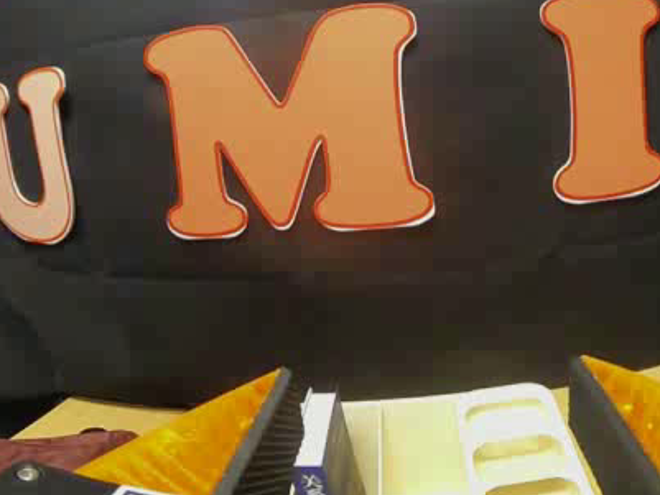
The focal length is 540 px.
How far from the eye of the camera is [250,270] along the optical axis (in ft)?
2.43

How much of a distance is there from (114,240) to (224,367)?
10.92 inches

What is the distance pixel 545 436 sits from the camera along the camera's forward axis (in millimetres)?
500

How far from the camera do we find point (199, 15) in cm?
62.7

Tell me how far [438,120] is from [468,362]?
0.41 metres

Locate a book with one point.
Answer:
[328, 489]

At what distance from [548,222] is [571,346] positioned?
0.24m

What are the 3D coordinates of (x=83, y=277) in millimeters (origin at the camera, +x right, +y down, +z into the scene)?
(-403, 73, 801)

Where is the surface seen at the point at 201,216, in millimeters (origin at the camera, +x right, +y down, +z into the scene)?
(-178, -43, 717)

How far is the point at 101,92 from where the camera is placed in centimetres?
68.8

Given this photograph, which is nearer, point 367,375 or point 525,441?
point 525,441

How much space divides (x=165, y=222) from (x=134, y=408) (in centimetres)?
43.8

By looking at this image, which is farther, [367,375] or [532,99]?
[367,375]

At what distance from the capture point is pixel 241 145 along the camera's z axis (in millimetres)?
671

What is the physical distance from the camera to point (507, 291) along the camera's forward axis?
0.70 meters

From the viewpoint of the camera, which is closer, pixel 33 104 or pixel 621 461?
pixel 621 461

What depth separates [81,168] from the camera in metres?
0.73

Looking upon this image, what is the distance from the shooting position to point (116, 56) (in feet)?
2.18
